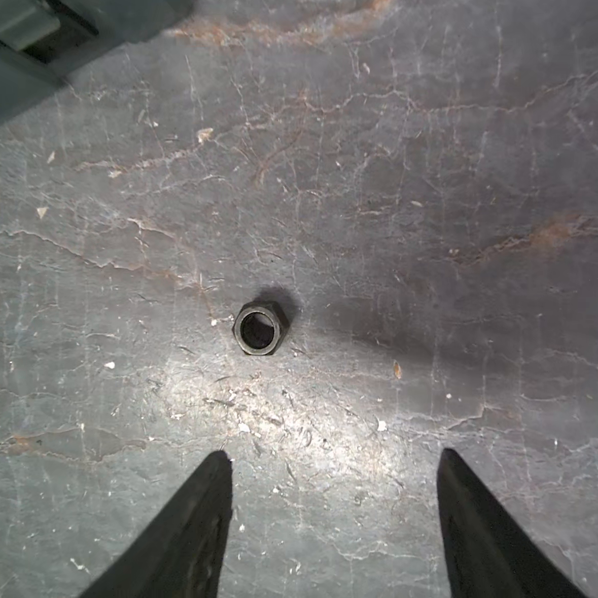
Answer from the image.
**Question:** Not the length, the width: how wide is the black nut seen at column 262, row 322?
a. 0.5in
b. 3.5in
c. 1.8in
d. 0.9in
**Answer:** d. 0.9in

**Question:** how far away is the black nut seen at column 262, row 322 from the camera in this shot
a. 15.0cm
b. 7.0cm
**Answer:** a. 15.0cm

